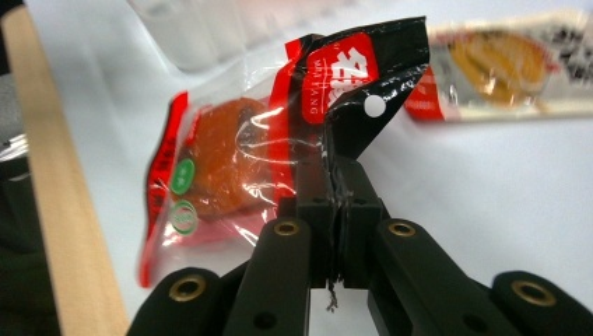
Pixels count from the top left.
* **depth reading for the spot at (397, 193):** 6.5 inches
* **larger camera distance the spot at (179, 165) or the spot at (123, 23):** the spot at (123, 23)
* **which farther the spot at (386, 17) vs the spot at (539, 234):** the spot at (386, 17)
